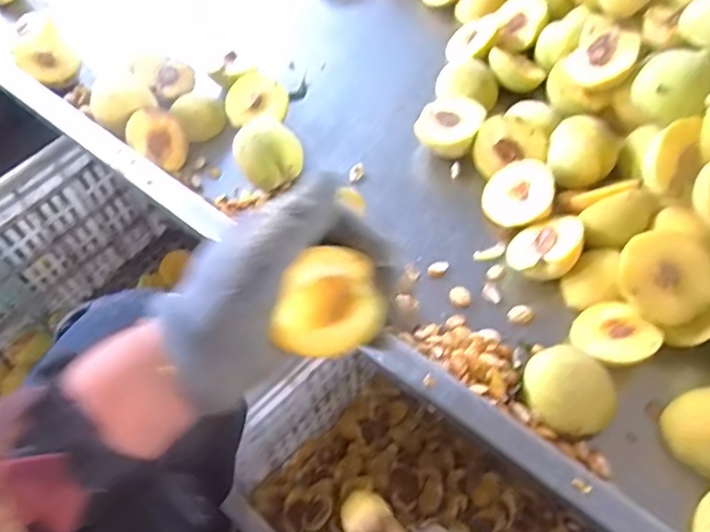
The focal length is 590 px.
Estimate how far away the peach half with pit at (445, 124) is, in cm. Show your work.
Edge pixels: (465, 96), (435, 155)
Actual size ≈ 6.0 cm
Size in the image = √((465 − 435)² + (155 − 96)²) = 66 px
Distance from the camera = focal length × actual size ÷ size in the image = 590 × 6.0 ÷ 66 = 53.6 cm
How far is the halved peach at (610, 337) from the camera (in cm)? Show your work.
Edge pixels: (569, 334), (664, 334)
Actual size ≈ 6.9 cm
Size in the image = 664 − 569 = 95 px
Distance from the camera = focal length × actual size ÷ size in the image = 590 × 6.9 ÷ 95 = 42.9 cm
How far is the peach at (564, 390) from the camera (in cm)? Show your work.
Edge pixels: (523, 390), (615, 390)
Actual size ≈ 6.4 cm
Size in the image = 615 − 523 = 92 px
Distance from the camera = focal length × actual size ÷ size in the image = 590 × 6.4 ÷ 92 = 41.0 cm
